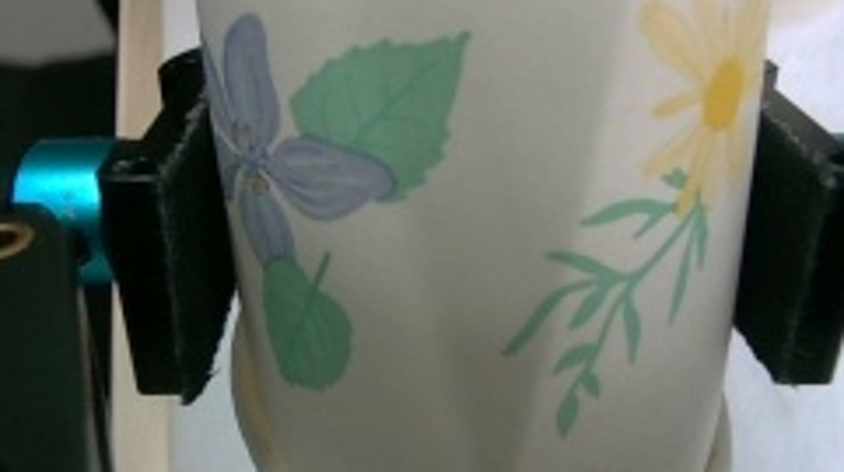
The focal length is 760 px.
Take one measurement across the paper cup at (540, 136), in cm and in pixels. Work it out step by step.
Actual span ≈ 5.5 cm
Endpoints: (218, 136), (751, 136)
Apparent span = 751 − 218 = 533 px
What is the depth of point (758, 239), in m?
0.090
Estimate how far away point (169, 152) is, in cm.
8.3
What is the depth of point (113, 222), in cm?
7.9
